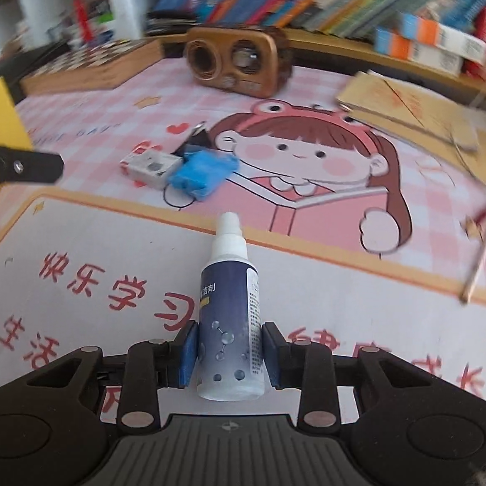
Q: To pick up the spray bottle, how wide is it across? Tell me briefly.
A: Somewhere near 2.7 cm.
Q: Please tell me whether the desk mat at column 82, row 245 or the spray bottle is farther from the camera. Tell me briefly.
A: The desk mat, I'd say.
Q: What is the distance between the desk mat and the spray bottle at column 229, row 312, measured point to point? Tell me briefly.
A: ~15.7 cm
